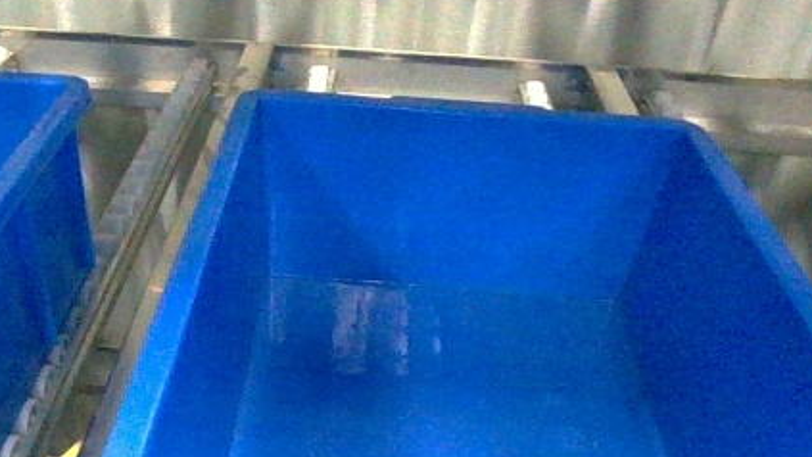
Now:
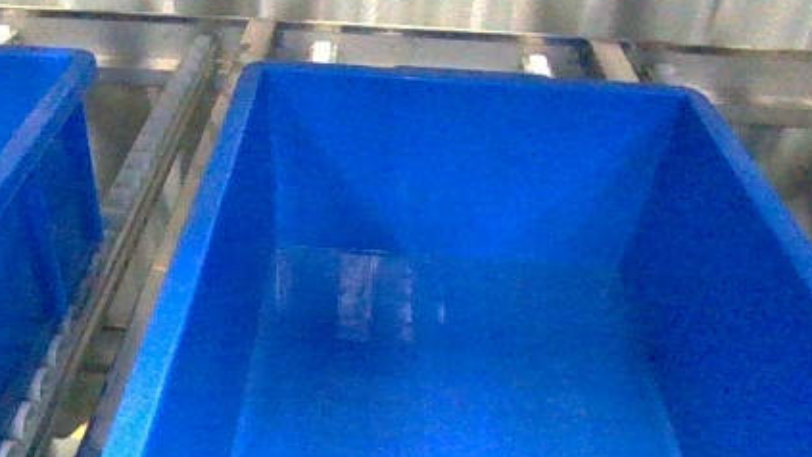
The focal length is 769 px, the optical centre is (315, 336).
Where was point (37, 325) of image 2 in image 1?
[26, 355]
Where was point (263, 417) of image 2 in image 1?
[255, 452]
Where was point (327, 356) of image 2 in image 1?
[320, 388]
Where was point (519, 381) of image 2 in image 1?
[515, 415]
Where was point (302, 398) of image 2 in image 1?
[295, 432]
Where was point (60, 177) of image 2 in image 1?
[51, 205]
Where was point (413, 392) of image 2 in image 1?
[408, 427]
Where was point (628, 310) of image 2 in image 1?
[626, 342]
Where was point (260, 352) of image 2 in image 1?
[252, 383]
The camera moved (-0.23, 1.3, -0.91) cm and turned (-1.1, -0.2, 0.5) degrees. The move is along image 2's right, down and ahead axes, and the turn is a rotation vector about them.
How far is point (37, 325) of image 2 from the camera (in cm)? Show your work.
In image 1: (26, 355)
Lens distortion: small
Without the rotation = (26, 355) rotated by (1.1, 0.2, -0.5) degrees = (29, 343)
Parallax in y = 343 - 325 = 18 px
Pixels from centre = 343 - 336 = 7 px
Depth = (focal length × move down - pixels from centre × move ahead) / parallax = (769 × 1.3 - 7 × (-0.91)) / 18 = (999.7 - (-6.37)) / 18 = 1006.07 / 18 = 55.9 cm
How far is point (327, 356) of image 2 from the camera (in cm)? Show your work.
In image 1: (320, 388)
Lens distortion: small
Without the rotation = (320, 388) rotated by (1.1, 0.2, -0.5) degrees = (323, 373)
Parallax in y = 373 - 356 = 17 px
Pixels from centre = 373 - 336 = 37 px
Depth = (focal length × move down - pixels from centre × move ahead) / parallax = (769 × 1.3 - 37 × (-0.91)) / 17 = (999.7 - (-33.67)) / 17 = 1033.37 / 17 = 60.8 cm
